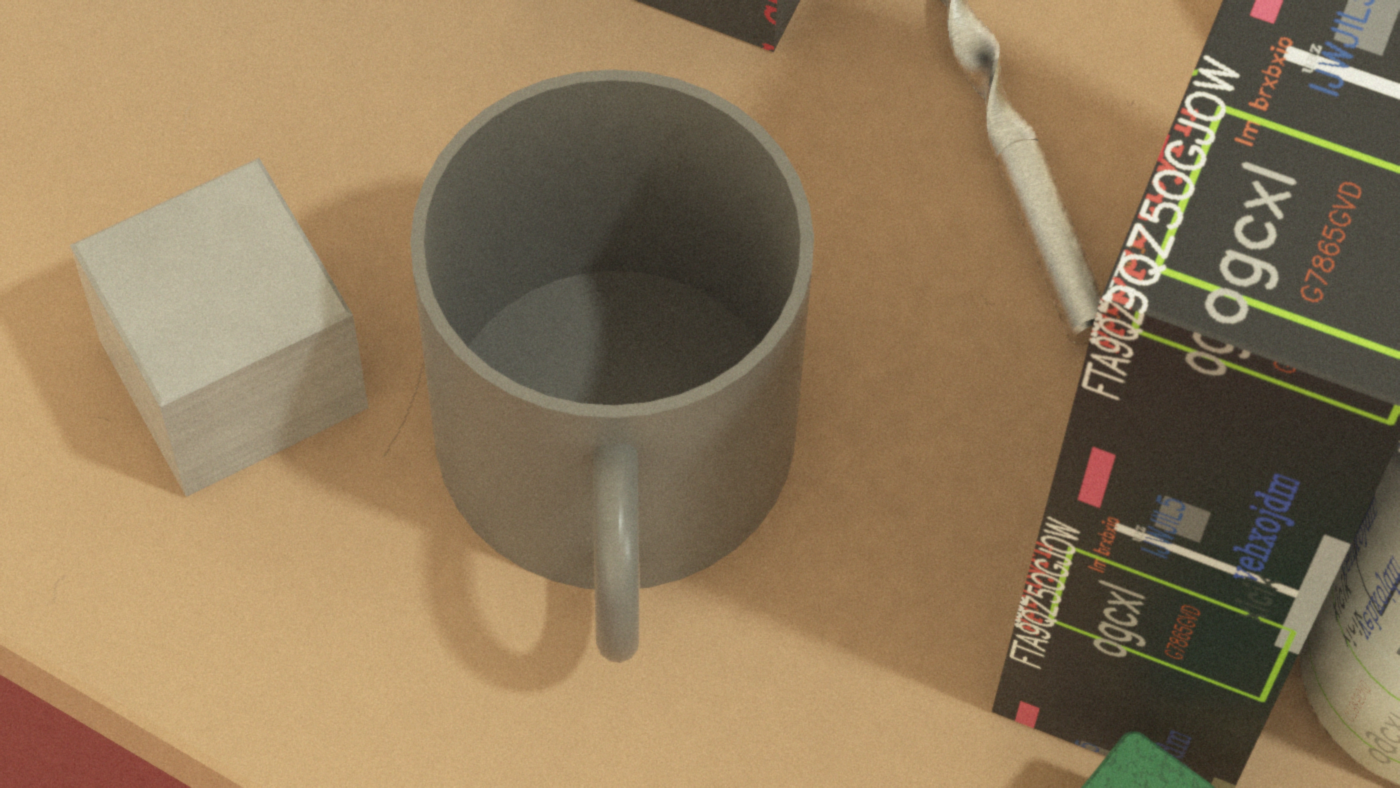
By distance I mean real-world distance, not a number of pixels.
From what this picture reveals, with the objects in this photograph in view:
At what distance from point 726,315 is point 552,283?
0.148ft

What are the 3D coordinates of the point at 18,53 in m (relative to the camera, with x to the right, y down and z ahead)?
(-0.181, -0.090, 0.836)

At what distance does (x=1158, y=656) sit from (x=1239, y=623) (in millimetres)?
33

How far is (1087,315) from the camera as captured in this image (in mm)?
790

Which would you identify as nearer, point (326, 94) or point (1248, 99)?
point (1248, 99)

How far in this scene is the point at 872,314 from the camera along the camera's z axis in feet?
2.635

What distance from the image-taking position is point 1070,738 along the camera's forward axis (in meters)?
0.747

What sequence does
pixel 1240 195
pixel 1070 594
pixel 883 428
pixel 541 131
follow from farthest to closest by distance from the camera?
pixel 883 428, pixel 541 131, pixel 1070 594, pixel 1240 195

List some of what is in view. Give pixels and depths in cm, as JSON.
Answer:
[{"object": "mug", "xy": [613, 303], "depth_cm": 79.9}]

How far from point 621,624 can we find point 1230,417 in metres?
0.164

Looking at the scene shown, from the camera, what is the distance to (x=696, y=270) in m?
0.793

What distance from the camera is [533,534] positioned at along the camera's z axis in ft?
2.452

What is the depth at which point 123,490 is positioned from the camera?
2.547 ft

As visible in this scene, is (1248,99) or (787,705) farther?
(787,705)

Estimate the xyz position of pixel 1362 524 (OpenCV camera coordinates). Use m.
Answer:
(0.145, 0.029, 0.690)

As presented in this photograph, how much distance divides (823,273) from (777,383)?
0.327ft

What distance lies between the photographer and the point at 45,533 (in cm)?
77.1

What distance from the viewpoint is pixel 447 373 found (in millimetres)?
708
